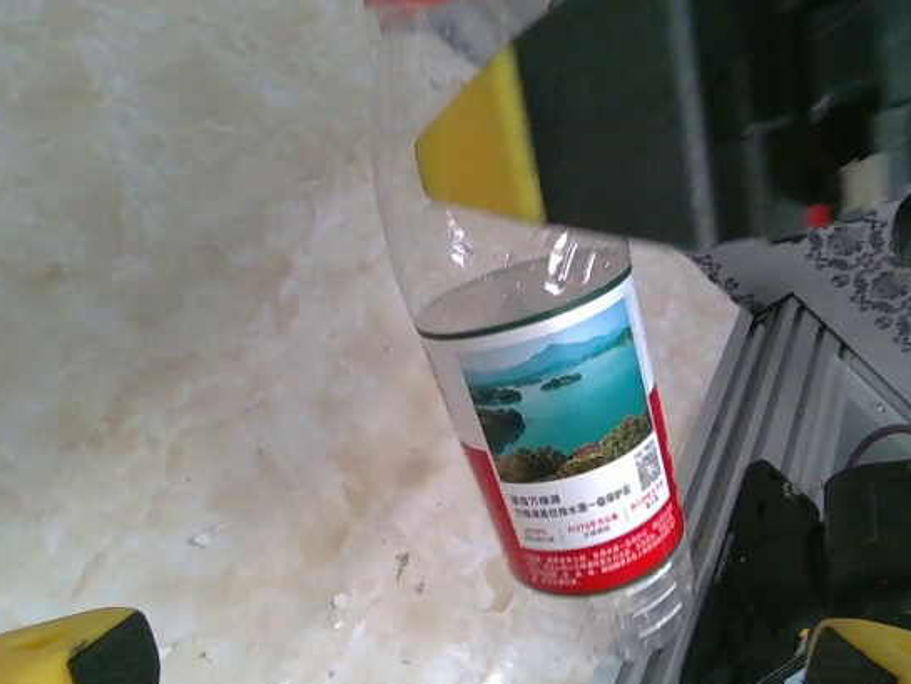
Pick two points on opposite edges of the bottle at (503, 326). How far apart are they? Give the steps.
Actual span ≈ 5.9 cm
Edges: (428, 357), (630, 277)
Span in pixels = √((630 − 428)² + (357 − 277)²) = 217 px
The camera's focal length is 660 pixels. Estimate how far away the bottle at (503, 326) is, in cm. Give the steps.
Distance from the camera = focal length × actual span / span in pixels = 660 × 5.9 / 217 = 17.9 cm
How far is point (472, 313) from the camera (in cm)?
16.9
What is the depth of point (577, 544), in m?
0.192
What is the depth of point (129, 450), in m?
0.310
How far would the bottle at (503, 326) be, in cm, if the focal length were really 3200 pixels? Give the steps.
Distance from the camera = focal length × actual span / span in pixels = 3200 × 5.9 / 217 = 87.0 cm
